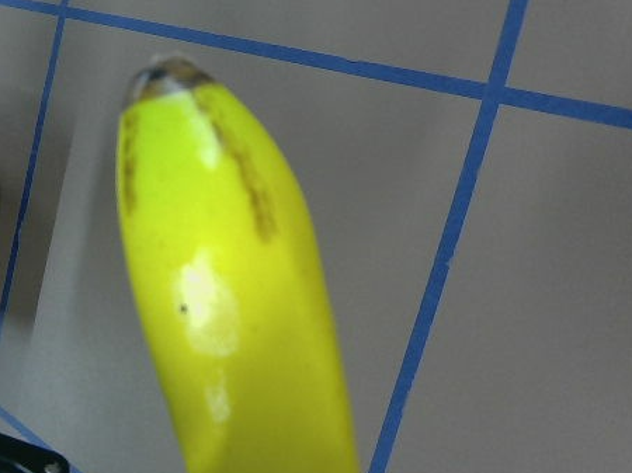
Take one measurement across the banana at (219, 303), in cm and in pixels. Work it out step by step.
True size ≈ 3.9 cm
Opposite edges: (140, 321), (325, 280)
Apparent size = √((325 − 140)² + (321 − 280)²) = 189 px
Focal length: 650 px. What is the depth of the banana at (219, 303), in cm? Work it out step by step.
Distance from the camera = focal length × true size ÷ apparent size = 650 × 3.9 ÷ 189 = 13.4 cm
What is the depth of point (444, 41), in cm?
39.9
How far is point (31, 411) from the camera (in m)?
0.626
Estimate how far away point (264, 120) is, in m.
0.476
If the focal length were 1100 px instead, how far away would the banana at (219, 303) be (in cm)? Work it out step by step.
Distance from the camera = focal length × true size ÷ apparent size = 1100 × 3.9 ÷ 189 = 22.7 cm
